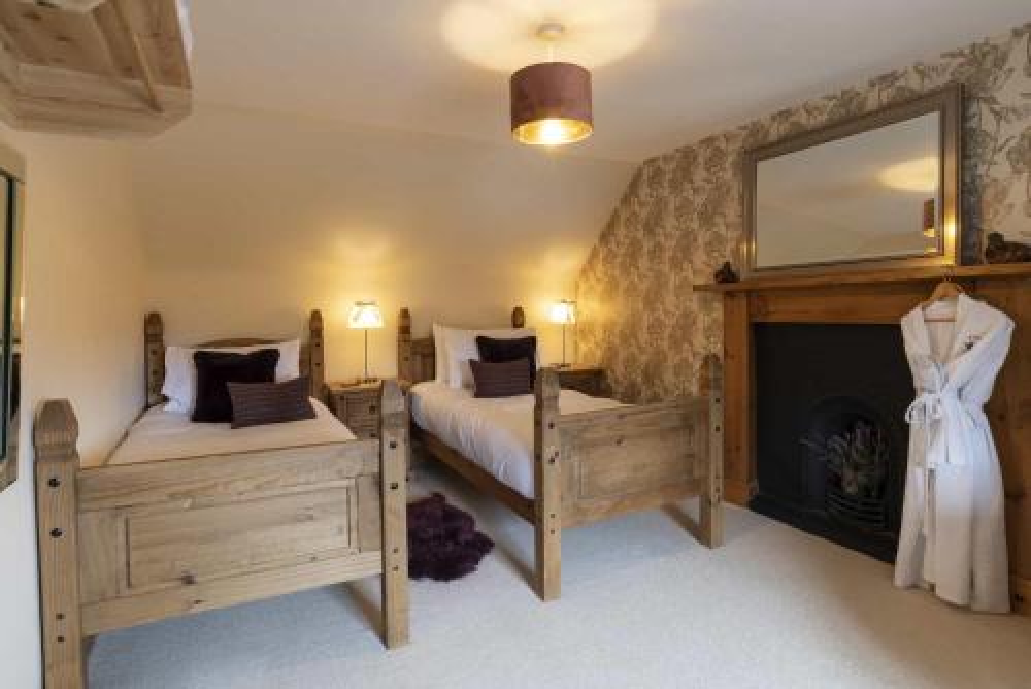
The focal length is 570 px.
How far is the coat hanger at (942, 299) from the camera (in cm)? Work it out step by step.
Endpoints: (953, 279), (925, 321)
Physical size: about 20.8 cm
Apparent size = sqrt((953 - 925)^2 + (321 - 279)^2) = 50 px
Distance from the camera = focal length * physical size / apparent size = 570 * 20.8 / 50 = 237.1 cm
